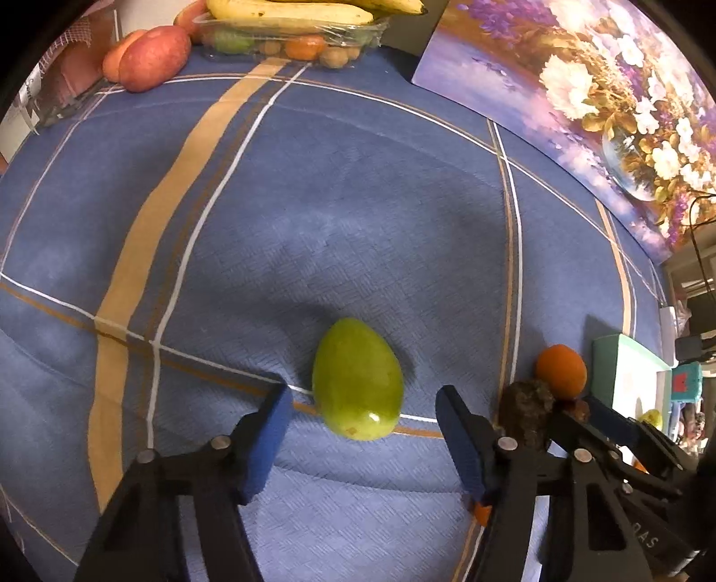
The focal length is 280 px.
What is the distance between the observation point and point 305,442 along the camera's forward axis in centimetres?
11.4

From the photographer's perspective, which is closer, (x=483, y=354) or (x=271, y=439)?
(x=271, y=439)

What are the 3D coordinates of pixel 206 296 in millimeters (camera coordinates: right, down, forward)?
(-73, -9, 115)

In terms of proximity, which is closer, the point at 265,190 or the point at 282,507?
the point at 282,507

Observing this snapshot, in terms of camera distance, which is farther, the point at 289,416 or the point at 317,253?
the point at 317,253

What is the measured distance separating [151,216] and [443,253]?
0.170 metres

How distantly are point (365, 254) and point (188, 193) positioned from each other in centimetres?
10.8

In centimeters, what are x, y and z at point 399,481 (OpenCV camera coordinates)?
(1.9, 8.4, 12.0)

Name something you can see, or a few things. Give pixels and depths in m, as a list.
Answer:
- worktop (358, 201): 0.144 m
- green fruit (356, 381): 0.098 m

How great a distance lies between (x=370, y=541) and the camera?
109mm

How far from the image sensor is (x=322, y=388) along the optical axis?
100mm

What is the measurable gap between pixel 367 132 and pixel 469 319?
140 millimetres

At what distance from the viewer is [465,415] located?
0.087m

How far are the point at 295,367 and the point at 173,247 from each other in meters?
0.089

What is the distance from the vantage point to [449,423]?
0.097 m

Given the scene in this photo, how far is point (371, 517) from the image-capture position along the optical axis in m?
0.113

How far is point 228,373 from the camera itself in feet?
0.364

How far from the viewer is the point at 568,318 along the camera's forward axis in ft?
0.565
